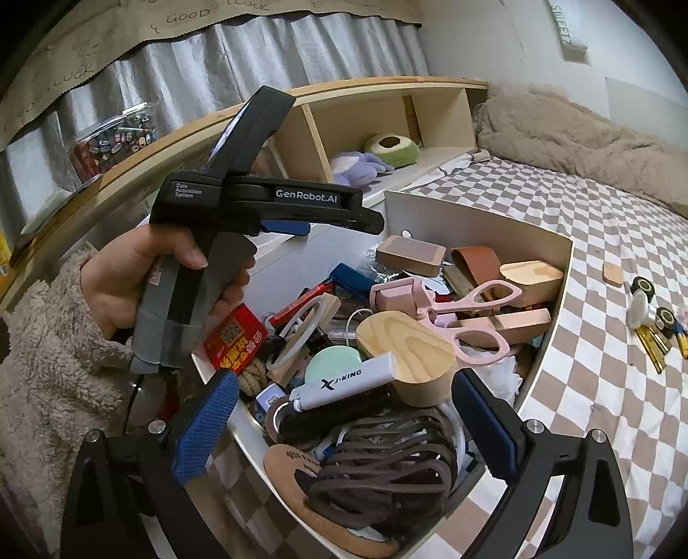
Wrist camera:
The spot at pixel (465, 258) lies at roughly 25.9 cm from the camera.
Checking the spot at pixel (529, 145) against the spot at pixel (477, 99), the farther from the camera turns out to be the spot at pixel (477, 99).
The distance from the camera to the spot at pixel (272, 496) is 18.4 cm.
Relative to the camera, the spot at pixel (496, 194) sits at a depth of 53.3 cm.
Comparing the spot at pixel (210, 318) and the spot at pixel (141, 262), the smaller distance from the camera belongs to the spot at pixel (141, 262).
